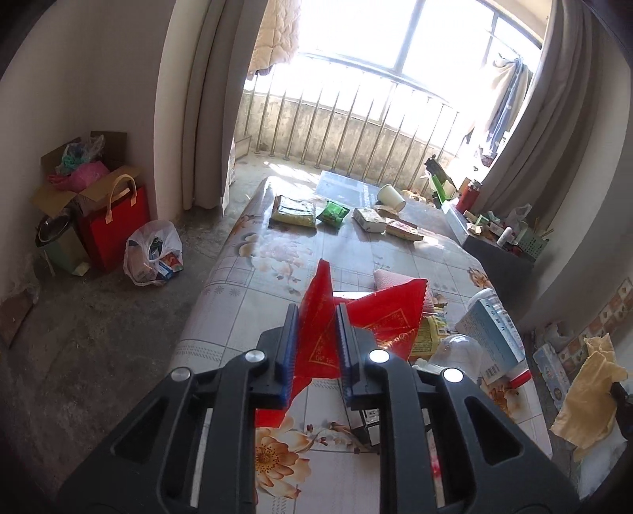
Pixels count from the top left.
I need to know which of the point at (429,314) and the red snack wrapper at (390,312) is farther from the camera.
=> The point at (429,314)
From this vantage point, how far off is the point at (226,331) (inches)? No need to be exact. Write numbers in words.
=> Eleven inches
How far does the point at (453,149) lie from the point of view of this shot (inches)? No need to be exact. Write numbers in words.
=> Seventy-four inches
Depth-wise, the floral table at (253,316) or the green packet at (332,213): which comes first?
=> The floral table
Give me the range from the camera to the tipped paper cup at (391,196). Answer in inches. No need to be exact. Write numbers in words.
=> Thirty inches
